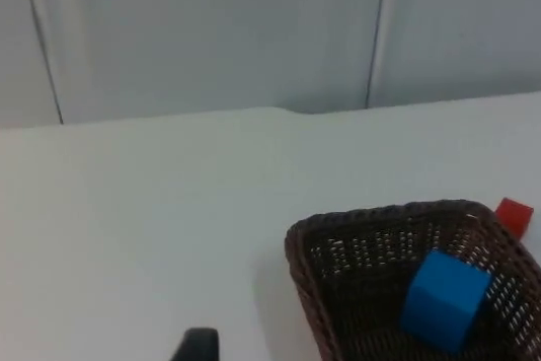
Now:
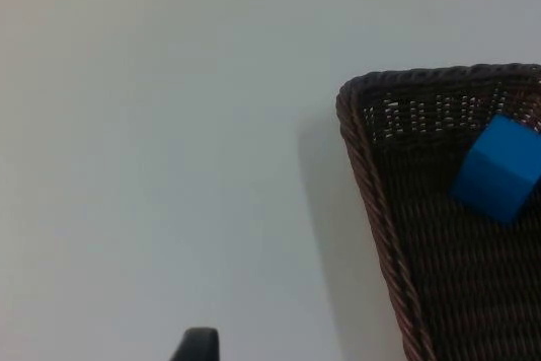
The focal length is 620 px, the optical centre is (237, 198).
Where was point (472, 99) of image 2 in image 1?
[409, 234]
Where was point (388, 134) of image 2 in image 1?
[336, 270]
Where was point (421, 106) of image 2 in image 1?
[364, 243]
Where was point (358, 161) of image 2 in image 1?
[308, 302]
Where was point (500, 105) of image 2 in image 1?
[436, 238]
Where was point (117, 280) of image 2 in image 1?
out of view
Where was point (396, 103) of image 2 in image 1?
[340, 242]
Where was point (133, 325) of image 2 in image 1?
out of view
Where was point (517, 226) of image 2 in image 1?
[465, 355]
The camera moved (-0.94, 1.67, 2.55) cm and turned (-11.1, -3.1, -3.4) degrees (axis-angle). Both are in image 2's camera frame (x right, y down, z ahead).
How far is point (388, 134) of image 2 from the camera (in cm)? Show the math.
In image 1: (336, 270)
Lens distortion: small
Without the rotation = (336, 270) rotated by (11.1, 3.1, 3.4) degrees = (369, 156)
Parallax in y = 156 − 134 = 22 px
Pixels from centre = 156 − 198 = -42 px
Depth = (focal length × move down − pixels from centre × move ahead) ÷ parallax = (620 × 1.67 − (-42) × 2.55) ÷ 22 = (1035.4 − (-107.1)) ÷ 22 = 1142.5 ÷ 22 = 51.9 cm
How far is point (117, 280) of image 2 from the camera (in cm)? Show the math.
In image 1: out of view, so can't triangulate
Depth ≈ 45.5 cm
